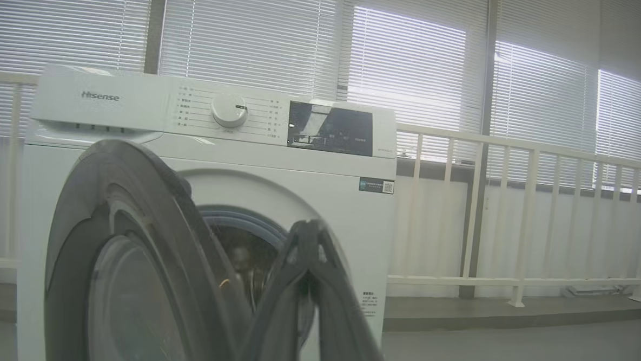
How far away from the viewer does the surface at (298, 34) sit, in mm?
Depth: 1475 mm.
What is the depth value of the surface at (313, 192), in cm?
Depth: 45.5 cm.
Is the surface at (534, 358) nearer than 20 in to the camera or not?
No.
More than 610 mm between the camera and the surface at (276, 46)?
Yes.
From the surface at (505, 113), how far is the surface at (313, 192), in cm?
About 167.9 cm, straight-line.
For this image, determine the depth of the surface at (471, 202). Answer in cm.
The surface at (471, 202) sits about 157.3 cm away.
